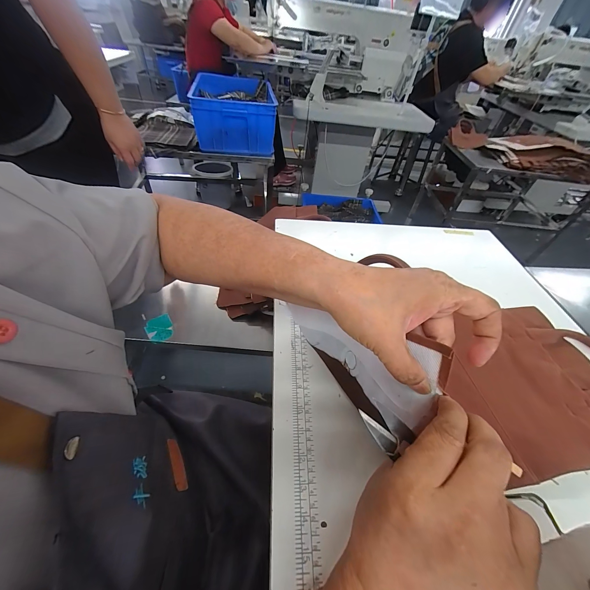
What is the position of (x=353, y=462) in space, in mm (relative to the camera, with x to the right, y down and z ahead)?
(63, 182, 283)

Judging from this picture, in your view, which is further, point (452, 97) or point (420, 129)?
point (452, 97)

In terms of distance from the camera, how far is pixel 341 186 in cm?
184.9

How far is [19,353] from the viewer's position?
6.78 inches

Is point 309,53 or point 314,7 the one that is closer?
point 314,7

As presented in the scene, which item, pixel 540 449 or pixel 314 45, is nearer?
pixel 540 449

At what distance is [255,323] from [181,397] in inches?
11.01

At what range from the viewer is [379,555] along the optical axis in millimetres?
154

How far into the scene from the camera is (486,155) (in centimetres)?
161.7

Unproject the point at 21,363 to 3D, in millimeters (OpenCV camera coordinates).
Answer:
(-183, 46, 174)

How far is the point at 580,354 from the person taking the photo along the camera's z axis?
0.405 meters

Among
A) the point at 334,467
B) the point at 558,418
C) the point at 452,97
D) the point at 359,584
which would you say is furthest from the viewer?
the point at 452,97

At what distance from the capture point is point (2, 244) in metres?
0.170

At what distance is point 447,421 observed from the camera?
0.525 feet

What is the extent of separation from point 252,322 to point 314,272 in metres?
0.548

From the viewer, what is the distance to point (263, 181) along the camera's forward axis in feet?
6.055

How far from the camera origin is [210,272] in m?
0.256

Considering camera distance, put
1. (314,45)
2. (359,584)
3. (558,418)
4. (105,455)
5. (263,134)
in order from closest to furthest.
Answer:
(359,584) → (105,455) → (558,418) → (263,134) → (314,45)

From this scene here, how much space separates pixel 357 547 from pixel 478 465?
98 millimetres

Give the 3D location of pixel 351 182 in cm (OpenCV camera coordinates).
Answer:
(39.1, -78.3, 181.3)

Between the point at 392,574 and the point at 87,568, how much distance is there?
0.188 meters

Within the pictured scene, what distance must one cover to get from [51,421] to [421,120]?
1825 mm

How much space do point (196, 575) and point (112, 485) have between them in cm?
27.8
